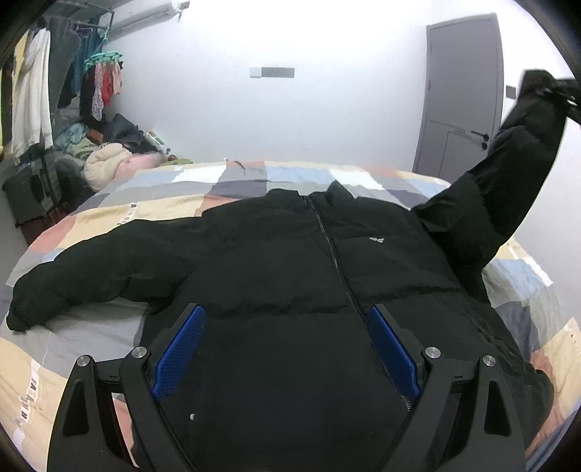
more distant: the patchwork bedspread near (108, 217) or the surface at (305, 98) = surface at (305, 98)
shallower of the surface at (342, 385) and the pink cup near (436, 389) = Pink cup not found
